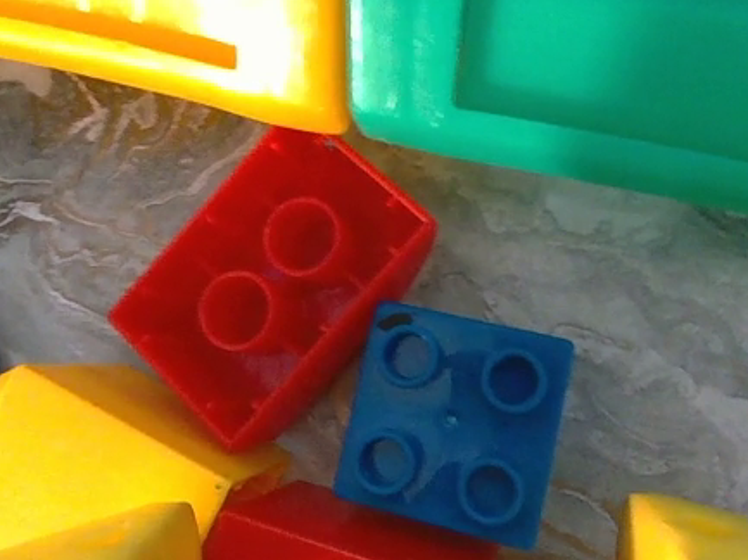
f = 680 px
**Question:** Turn the picture a quarter turn clockwise: would the red lego at [249, 315] be below or above the yellow lego at [80, 445]?
**Answer:** below

**Question:** If the yellow lego at [80, 445] were in the middle of the frame, which direction, left or right, would the camera turn to put the red lego at [249, 315] there instead?
**Answer:** right

**Question:** After turning the picture upside down, would the red lego at [249, 315] end up nearer the top edge than the yellow lego at [80, 445]?
**Answer:** no

